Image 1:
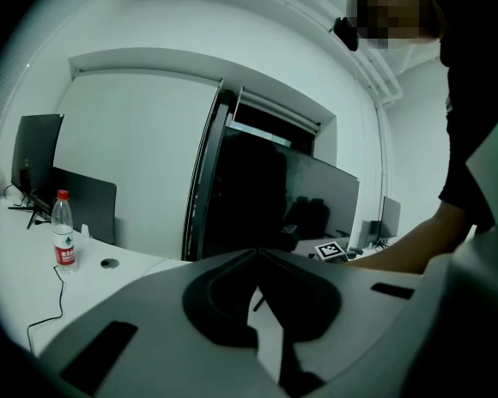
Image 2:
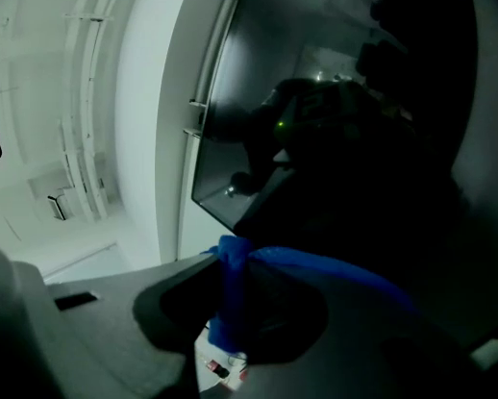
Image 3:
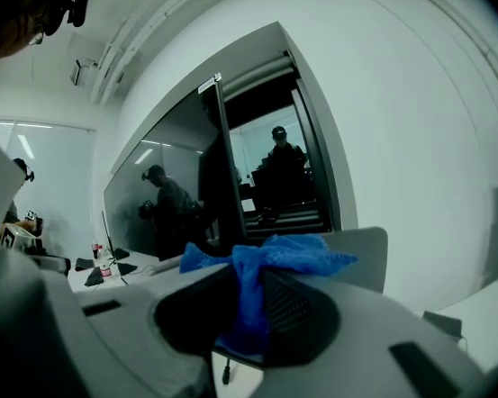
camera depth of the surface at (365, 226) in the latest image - 0.234m
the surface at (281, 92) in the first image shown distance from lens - 0.680m
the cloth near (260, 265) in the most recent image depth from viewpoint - 0.100m
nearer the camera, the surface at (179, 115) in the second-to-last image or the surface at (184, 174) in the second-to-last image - The surface at (179, 115) in the second-to-last image
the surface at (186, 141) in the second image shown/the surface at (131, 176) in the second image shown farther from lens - The surface at (131, 176) in the second image shown
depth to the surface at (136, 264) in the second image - 1.160m
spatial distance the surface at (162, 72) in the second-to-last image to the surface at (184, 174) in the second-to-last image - 0.517m
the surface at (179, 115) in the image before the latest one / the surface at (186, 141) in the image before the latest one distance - 0.147m
